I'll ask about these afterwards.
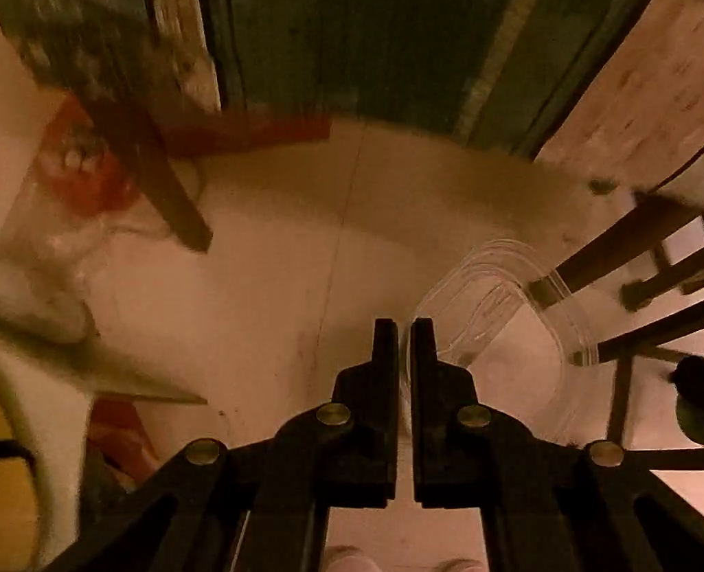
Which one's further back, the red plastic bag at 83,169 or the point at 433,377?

The more distant is the red plastic bag at 83,169.

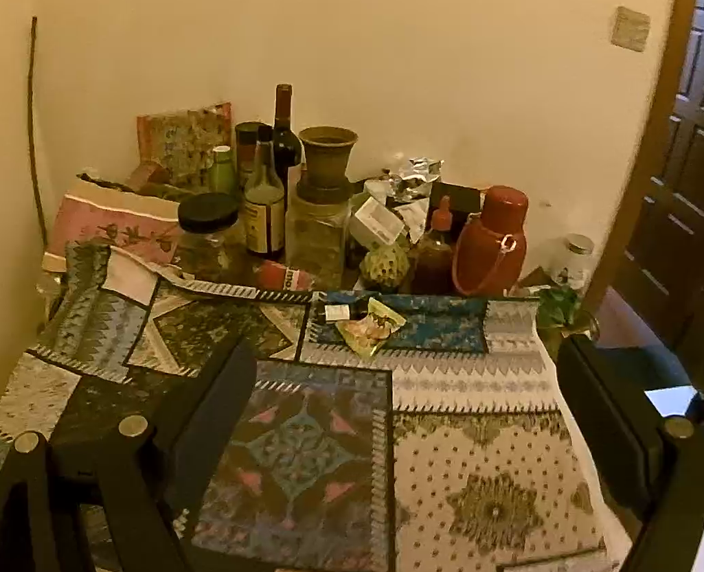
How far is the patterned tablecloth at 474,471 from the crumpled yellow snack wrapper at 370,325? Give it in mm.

About 249 millimeters apart.

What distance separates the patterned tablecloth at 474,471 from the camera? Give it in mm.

It's roughly 421 millimeters from the lens.

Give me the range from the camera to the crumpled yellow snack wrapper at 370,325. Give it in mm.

About 589 millimeters.

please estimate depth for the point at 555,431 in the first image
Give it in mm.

Somewhere near 710 millimeters.

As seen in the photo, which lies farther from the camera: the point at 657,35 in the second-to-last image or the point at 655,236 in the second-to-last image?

That would be the point at 655,236 in the second-to-last image.

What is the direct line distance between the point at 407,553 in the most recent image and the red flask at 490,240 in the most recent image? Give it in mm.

roughly 410 millimeters

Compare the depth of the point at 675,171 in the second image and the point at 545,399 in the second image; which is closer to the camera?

The point at 545,399 in the second image is nearer the lens.

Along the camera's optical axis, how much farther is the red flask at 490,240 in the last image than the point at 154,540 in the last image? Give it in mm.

Depth difference is 499 millimeters.

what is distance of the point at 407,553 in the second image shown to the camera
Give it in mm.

Roughly 346 millimeters.

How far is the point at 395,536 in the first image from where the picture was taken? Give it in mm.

Maybe 644 millimeters.

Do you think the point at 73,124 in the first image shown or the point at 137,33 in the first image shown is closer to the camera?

The nearer one is the point at 137,33 in the first image shown.

